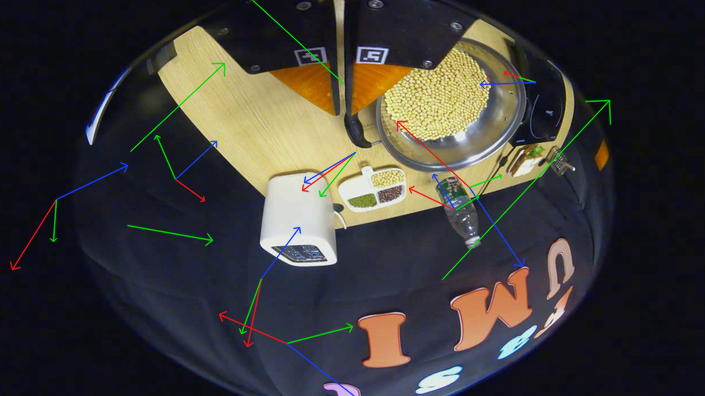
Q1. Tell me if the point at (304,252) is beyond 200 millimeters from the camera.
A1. Yes.

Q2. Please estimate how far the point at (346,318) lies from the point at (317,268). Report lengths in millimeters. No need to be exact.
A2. 238 millimeters.

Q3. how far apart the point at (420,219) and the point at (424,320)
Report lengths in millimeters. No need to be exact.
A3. 425 millimeters.

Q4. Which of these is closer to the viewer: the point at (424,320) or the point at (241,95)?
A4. The point at (241,95).

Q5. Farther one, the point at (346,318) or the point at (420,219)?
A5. The point at (420,219).

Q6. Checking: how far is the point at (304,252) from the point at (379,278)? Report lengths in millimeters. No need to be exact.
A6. 360 millimeters.

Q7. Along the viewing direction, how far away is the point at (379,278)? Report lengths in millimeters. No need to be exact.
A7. 567 millimeters.

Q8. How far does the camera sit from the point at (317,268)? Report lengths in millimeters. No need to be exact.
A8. 620 millimeters.

